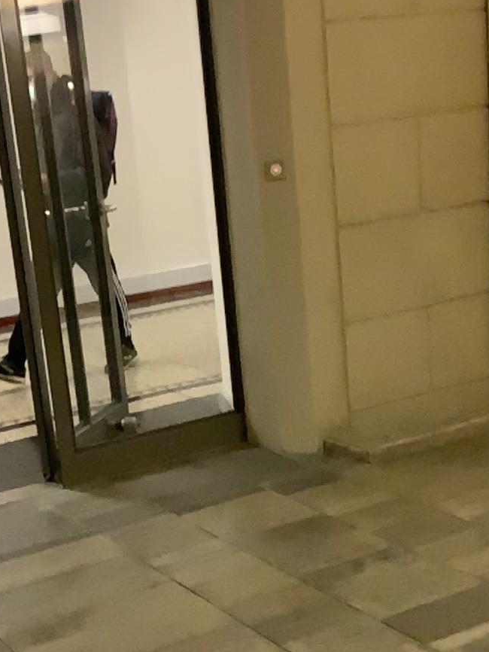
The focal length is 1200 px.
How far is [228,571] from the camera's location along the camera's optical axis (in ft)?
12.7

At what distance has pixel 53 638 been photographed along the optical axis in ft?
11.3

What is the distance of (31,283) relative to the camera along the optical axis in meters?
4.70

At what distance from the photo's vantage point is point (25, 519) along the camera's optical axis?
4492 mm

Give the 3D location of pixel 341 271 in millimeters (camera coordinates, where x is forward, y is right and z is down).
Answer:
(4912, 390, -217)

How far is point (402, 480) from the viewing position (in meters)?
4.58

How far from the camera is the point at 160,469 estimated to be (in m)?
4.90

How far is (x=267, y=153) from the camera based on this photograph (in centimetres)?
482

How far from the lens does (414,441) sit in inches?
196

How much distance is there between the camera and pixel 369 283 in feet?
16.4
